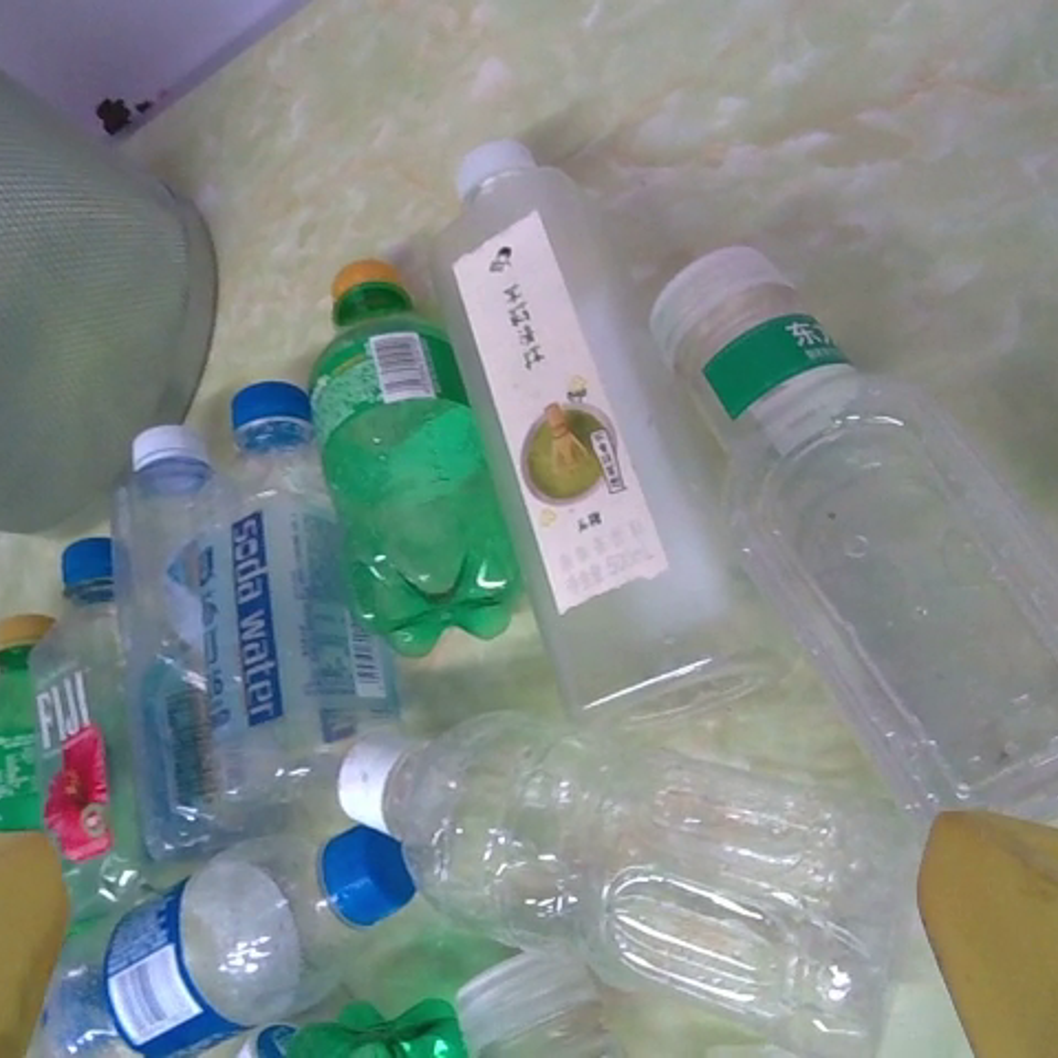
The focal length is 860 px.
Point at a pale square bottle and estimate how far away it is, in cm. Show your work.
Location: (567, 463)
Edge pixels: (491, 469), (675, 395)
Size in the image = sqrt((675 - 491)**2 + (469 - 395)**2) = 198 px
Actual size ~ 5.7 cm
Distance from the camera = focal length * actual size / size in the image = 860 * 5.7 / 198 = 24.8 cm
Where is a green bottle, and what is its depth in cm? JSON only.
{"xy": [402, 486], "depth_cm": 27.1}
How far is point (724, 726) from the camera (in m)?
0.26
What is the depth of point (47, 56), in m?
0.52
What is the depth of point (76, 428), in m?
0.40
